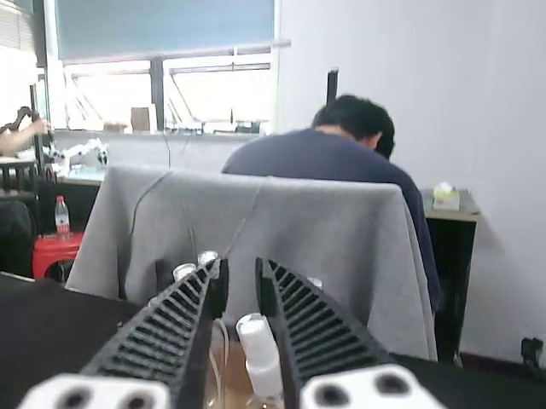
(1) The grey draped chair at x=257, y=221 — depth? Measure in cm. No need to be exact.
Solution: That's 54 cm.
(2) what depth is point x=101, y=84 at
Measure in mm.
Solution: The depth is 2767 mm.
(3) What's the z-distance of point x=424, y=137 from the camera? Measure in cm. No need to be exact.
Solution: Point x=424, y=137 sits about 169 cm away.
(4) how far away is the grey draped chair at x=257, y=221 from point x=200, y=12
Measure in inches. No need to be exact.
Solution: I get 85 in.
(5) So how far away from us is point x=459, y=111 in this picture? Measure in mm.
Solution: Point x=459, y=111 sits about 1612 mm away.
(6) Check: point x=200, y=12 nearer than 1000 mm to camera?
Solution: No
